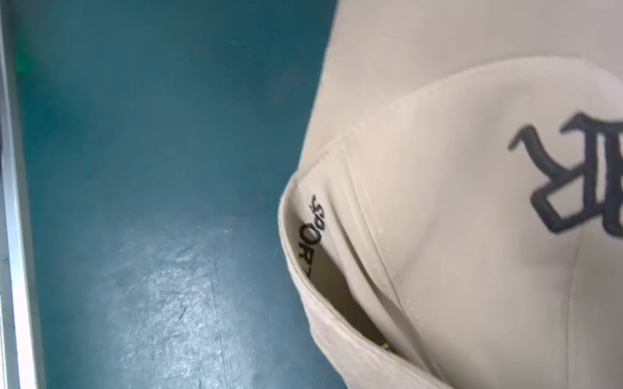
estimated depth of point (21, 248) (centimeters) ... 23.5
Euclidean distance point (558, 334) to point (86, 356) (centimeters) ... 24.9
d(point (75, 268), point (21, 248)) (centimeters) ... 4.6
point (558, 334)-to-point (245, 236) depth gap (centimeters) ... 9.0
deeper of point (75, 268) and point (120, 67) ... point (120, 67)
